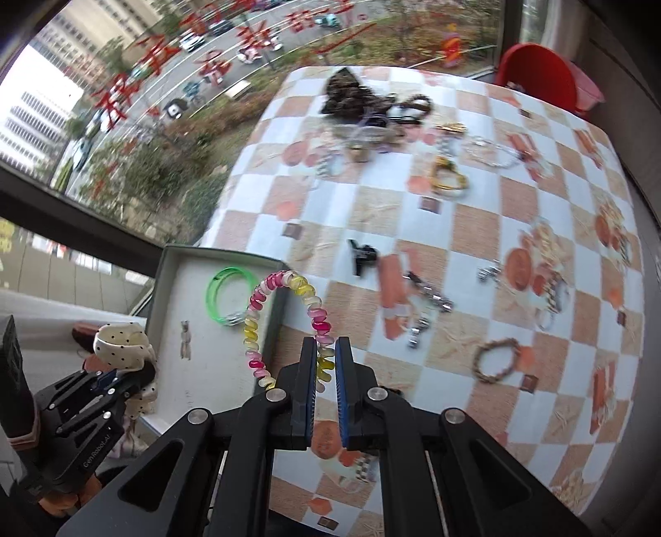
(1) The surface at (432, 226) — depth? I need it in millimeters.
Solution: 279mm.
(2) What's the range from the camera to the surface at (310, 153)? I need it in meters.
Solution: 0.350m.
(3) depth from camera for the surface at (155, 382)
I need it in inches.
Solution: 6.9in.
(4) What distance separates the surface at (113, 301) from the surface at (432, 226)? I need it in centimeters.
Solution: 340.6cm.
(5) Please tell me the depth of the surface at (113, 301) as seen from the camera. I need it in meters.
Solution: 2.324m.
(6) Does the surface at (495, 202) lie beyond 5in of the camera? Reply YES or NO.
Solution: YES.
